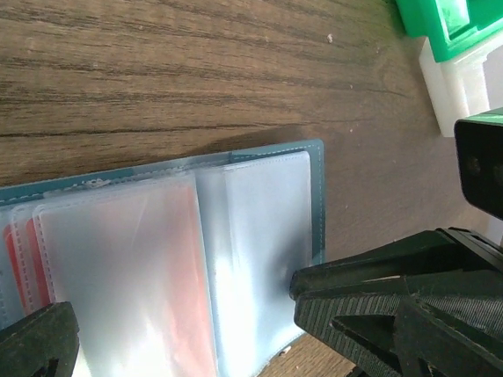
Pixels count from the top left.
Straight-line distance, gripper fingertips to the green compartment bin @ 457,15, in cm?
25
